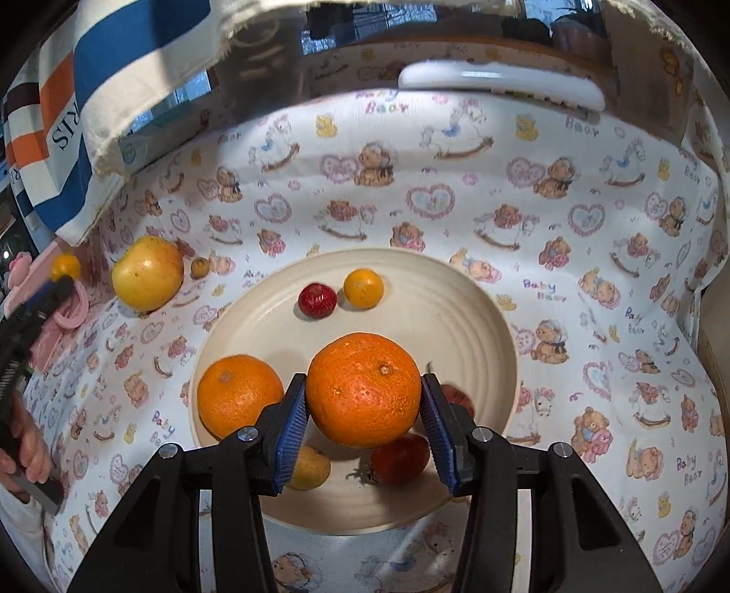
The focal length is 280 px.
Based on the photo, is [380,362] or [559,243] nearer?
[380,362]

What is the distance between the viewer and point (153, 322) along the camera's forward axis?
0.241 meters

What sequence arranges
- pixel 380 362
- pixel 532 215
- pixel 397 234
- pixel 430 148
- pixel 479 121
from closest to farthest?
pixel 380 362 → pixel 479 121 → pixel 430 148 → pixel 532 215 → pixel 397 234

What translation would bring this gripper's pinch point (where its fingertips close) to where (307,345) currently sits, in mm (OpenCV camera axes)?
(-40, -11, 56)

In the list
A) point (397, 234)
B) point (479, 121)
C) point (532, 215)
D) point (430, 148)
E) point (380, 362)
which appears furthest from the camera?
point (397, 234)

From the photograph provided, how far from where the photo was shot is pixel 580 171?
0.134m

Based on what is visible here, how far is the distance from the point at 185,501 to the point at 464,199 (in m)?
0.222

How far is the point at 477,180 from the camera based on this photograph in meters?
0.169

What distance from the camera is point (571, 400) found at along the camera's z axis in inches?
4.99

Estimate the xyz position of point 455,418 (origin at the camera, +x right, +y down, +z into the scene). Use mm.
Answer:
(29, 36, 83)

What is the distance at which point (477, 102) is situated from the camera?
12.7 cm

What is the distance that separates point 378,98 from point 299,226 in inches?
5.18

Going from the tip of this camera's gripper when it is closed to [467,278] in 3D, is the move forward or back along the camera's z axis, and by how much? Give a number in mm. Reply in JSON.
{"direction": "forward", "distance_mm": 46}

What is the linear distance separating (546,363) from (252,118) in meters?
0.286

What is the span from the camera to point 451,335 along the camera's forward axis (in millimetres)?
172

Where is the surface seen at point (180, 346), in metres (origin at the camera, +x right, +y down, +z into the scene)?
(-0.165, 0.035, 0.209)

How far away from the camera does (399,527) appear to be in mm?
101

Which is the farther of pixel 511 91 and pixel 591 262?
pixel 591 262

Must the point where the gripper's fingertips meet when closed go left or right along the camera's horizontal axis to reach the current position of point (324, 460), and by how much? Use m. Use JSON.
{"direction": "left", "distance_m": 0.021}

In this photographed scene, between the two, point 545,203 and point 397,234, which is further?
point 397,234

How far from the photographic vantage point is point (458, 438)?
2.87 inches

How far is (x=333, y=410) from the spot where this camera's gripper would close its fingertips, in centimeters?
3.6

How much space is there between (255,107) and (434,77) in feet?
0.491

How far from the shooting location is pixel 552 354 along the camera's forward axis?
0.153 m

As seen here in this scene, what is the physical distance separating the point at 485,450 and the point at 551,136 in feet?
0.596

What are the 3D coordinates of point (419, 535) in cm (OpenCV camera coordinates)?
(2.5, 10.7, 9.7)

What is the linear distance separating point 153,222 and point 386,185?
0.945 ft
